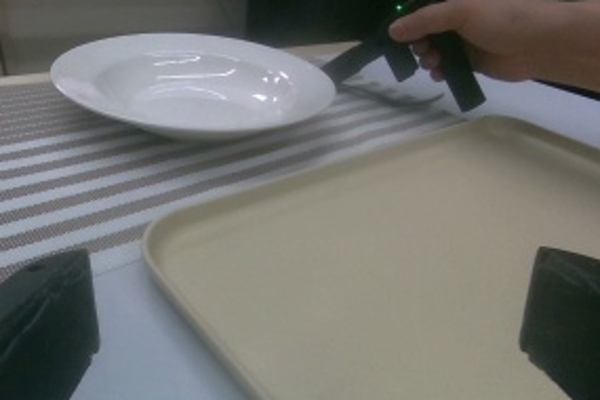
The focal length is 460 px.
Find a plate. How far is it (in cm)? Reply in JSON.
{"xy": [190, 85], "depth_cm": 40.9}
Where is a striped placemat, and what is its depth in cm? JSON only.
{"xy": [3, 180], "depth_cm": 27.1}
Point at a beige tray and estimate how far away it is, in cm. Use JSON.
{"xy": [344, 274], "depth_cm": 23.0}
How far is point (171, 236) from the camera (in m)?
0.236
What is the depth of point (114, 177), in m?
0.286
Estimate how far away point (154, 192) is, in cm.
27.8
